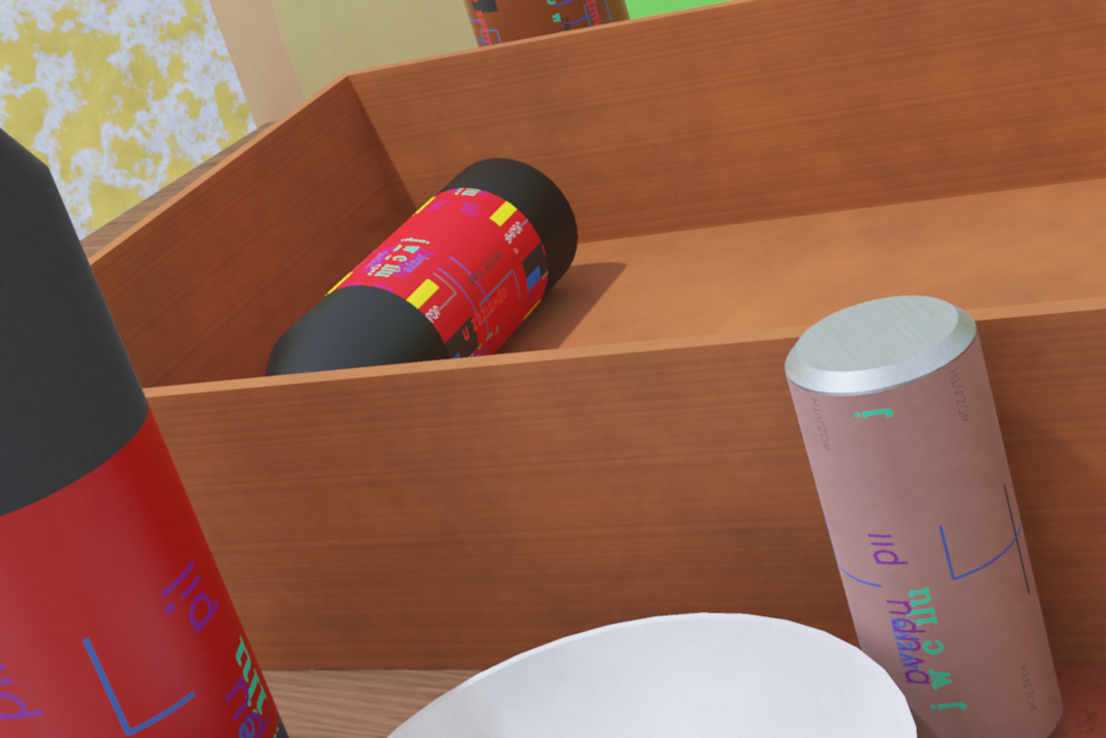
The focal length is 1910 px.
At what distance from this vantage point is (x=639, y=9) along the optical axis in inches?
52.08

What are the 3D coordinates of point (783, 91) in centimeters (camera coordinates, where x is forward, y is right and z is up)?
(96.6, 11.6, 14.0)

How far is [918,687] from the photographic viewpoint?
1.778 feet

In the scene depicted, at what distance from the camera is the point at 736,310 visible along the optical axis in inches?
35.75

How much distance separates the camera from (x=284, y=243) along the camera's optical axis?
1002 mm

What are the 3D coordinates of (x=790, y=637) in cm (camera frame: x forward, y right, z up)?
(56.4, 7.0, -7.9)

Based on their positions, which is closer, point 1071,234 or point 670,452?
point 670,452

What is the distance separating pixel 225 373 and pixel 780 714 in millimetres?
459

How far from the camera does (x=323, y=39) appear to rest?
1481 millimetres

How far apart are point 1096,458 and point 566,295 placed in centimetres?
47.0

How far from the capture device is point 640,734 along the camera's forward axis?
58.7 cm

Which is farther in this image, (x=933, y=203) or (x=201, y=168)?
(x=201, y=168)

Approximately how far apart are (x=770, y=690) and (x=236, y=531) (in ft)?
0.751

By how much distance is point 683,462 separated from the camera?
609 millimetres

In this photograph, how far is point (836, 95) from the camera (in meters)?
0.956

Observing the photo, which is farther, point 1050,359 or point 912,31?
point 912,31

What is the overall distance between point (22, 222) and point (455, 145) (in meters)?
0.549
